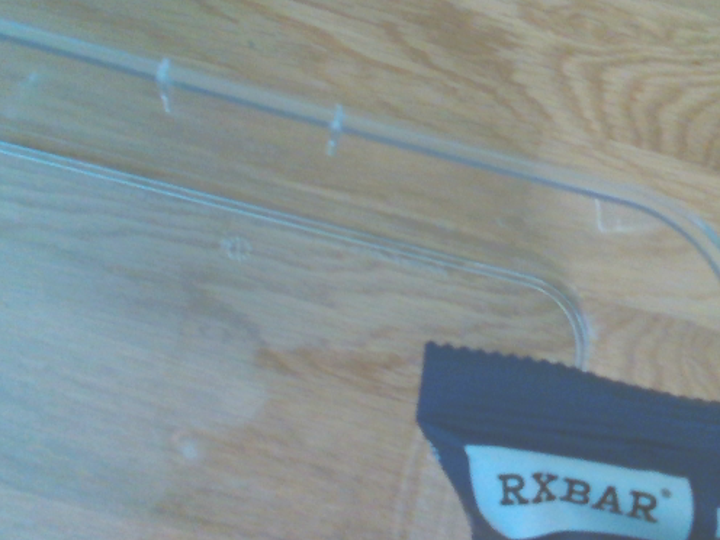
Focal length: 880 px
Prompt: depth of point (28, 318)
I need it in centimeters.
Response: The camera's distance to point (28, 318) comes out to 27.1 cm.

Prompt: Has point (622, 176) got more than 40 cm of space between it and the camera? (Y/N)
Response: N.

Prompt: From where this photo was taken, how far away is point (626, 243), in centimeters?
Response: Point (626, 243) has a depth from the camera of 29.2 cm.

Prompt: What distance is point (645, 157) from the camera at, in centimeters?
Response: Seen from the camera, point (645, 157) lies at a depth of 29.4 cm.

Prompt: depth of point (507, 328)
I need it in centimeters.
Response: Point (507, 328) lies at roughly 28.6 cm from the camera.

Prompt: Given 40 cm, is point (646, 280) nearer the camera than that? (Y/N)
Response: Y.

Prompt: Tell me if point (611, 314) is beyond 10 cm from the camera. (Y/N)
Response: Y.

